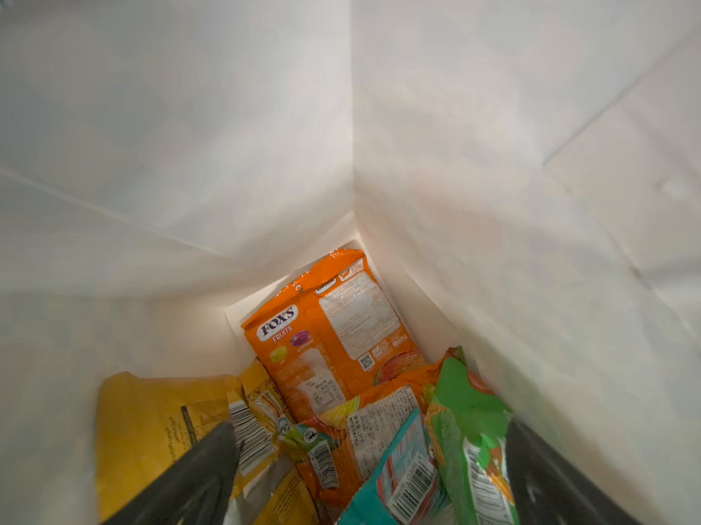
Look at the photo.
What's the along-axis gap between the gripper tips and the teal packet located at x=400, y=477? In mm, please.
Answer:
55
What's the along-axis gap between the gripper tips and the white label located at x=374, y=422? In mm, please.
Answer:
92
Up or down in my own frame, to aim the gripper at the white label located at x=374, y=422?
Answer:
down
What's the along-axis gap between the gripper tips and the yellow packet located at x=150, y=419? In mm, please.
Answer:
36
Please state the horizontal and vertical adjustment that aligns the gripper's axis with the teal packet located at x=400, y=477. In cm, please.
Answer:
2.0 to the right; 11.8 down
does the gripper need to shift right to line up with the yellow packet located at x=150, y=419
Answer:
Nope.
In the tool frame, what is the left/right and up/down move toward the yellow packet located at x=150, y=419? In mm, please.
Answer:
106 to the left; 38 down
